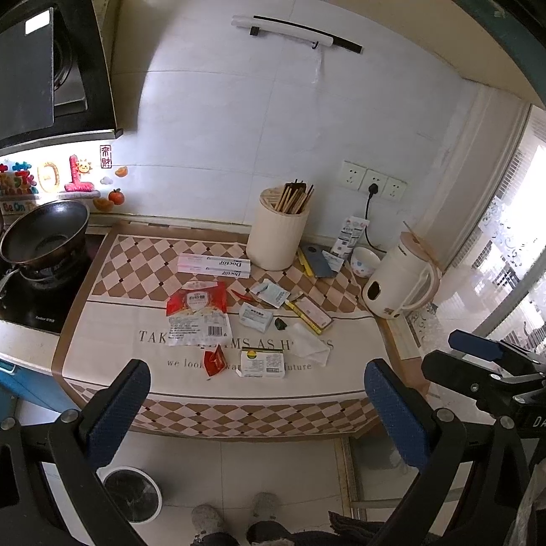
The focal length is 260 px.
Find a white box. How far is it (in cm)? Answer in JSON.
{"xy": [262, 363], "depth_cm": 54.1}
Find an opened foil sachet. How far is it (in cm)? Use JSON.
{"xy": [270, 292], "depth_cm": 69.0}
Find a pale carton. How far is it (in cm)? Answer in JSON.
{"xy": [256, 317], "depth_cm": 62.7}
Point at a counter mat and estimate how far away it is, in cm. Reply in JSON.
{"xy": [121, 336], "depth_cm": 51.1}
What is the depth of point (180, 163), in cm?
66.0
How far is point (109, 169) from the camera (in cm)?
62.8
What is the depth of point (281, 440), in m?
0.703
